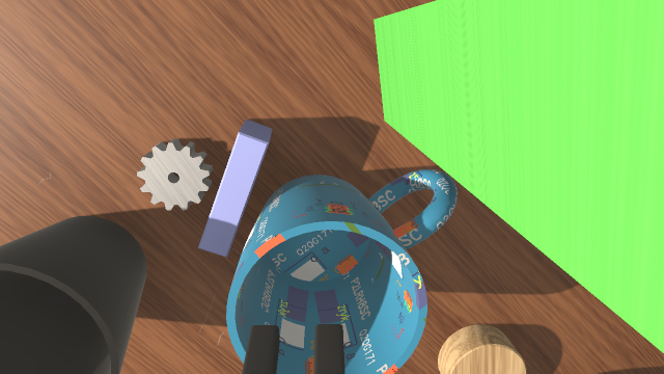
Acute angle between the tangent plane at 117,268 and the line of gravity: 9°
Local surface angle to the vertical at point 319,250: 90°
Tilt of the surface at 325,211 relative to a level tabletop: 89°
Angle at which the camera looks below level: 73°
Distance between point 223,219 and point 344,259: 8 cm
